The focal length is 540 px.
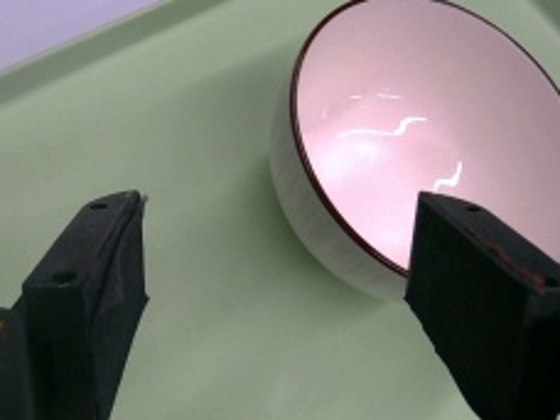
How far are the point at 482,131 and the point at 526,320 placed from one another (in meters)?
0.162

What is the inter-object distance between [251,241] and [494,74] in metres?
0.117

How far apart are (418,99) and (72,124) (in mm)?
141

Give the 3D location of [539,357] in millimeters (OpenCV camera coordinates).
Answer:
(35, 20, 77)

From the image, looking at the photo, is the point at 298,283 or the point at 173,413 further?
the point at 298,283

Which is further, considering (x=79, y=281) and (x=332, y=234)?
(x=332, y=234)

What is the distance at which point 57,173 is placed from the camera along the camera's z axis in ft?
0.645

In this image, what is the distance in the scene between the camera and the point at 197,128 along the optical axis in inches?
8.90

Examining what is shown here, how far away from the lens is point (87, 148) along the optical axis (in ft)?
0.671

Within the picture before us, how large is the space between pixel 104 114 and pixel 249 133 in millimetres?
63

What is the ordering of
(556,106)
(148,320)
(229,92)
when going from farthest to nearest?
(229,92)
(556,106)
(148,320)

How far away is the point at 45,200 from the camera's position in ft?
0.627

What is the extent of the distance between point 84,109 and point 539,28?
0.269 metres

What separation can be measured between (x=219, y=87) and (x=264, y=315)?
0.103 m

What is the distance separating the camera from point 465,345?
0.089m

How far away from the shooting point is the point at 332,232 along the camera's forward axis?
166 millimetres

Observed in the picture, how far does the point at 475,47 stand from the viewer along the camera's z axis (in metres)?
0.219

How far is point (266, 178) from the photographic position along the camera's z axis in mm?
230

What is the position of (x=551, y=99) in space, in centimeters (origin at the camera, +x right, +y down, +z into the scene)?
(10.3, -4.2, 21.4)

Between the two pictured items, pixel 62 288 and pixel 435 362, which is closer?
pixel 62 288

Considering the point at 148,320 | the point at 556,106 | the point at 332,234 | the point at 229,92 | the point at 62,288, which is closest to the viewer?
the point at 62,288

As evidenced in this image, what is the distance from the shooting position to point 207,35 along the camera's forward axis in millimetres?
246

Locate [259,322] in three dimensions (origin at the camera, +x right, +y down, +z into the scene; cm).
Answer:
(-0.9, 4.3, 20.5)
